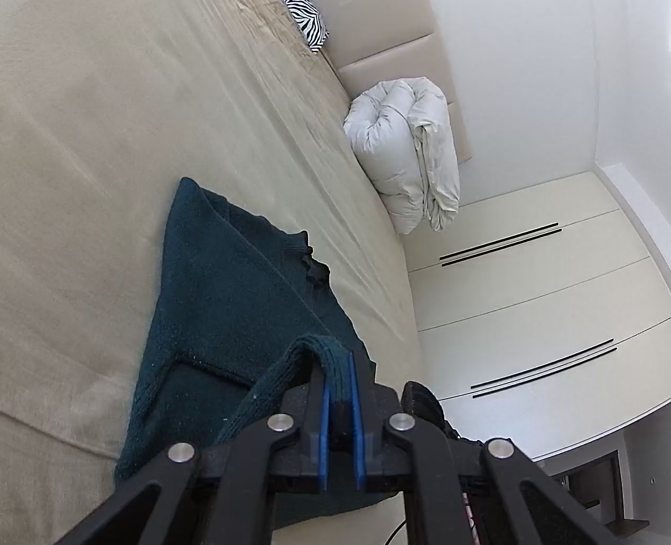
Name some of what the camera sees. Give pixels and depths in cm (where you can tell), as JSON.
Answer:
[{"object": "folded white duvet", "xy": [403, 156], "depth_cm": 123.6}, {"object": "dark teal knitted sweater", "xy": [229, 289], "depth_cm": 29.5}, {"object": "beige bed sheet", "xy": [44, 146]}, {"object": "padded headboard", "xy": [378, 14], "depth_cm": 121.1}]

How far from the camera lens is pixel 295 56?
0.891 m

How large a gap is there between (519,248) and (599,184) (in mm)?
1050

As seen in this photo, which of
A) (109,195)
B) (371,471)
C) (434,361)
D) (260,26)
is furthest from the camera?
(434,361)

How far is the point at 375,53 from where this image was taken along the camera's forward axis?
138.4 centimetres

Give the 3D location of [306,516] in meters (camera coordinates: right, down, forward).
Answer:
(-0.033, 0.269, 0.281)

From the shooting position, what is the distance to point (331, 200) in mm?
728

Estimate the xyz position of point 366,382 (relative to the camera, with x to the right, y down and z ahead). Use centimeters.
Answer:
(0.9, 3.4, 9.5)

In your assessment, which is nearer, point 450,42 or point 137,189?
point 137,189

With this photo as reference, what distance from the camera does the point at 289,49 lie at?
2.716 feet

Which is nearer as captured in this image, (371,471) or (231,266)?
(371,471)

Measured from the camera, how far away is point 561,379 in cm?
147.5

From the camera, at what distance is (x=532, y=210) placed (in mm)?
2174

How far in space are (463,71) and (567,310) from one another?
1.611 metres

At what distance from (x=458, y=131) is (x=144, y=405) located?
2.171 meters

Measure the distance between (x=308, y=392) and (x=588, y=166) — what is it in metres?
3.073

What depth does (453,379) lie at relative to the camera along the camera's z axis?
1818 mm

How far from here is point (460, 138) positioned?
1.910 meters
